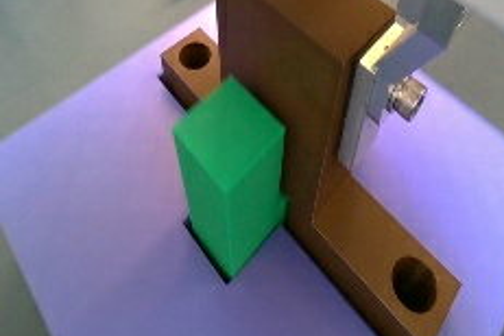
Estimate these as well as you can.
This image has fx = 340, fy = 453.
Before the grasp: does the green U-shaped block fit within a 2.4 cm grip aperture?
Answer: No.
